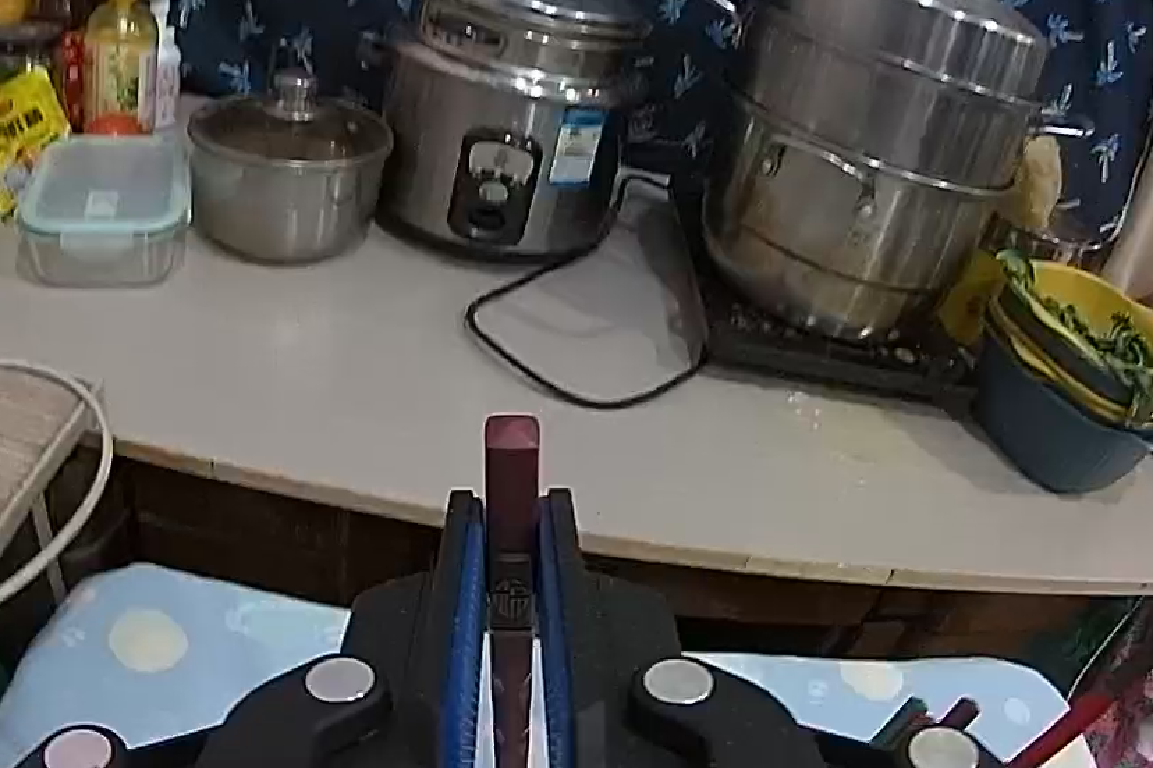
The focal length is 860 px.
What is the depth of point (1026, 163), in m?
0.751
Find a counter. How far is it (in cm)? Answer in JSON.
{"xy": [368, 376], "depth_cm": 63.0}
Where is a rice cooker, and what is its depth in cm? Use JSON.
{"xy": [507, 125], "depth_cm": 72.5}
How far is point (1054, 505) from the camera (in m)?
0.633
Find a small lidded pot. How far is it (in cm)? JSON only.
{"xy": [284, 167], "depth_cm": 69.1}
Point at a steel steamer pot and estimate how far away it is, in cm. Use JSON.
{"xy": [869, 125], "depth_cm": 61.8}
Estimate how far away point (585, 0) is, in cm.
72.5
